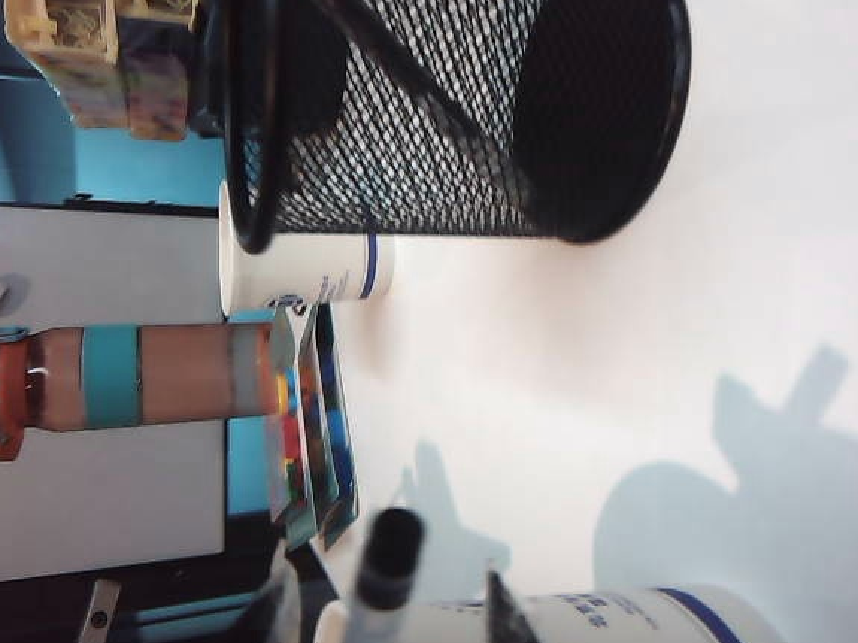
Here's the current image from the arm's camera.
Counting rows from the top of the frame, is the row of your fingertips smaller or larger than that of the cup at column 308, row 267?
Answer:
The row number is larger for the fingertips.
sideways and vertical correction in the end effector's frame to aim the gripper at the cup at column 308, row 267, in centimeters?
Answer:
To center the cup at column 308, row 267 on the tool axis, the gripper moves 7.0 cm left and 7.9 cm down.
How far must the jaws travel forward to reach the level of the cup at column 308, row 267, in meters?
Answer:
Only counting the approach direction, the cup at column 308, row 267 is forward of the fingertip plane by 0.247 m.
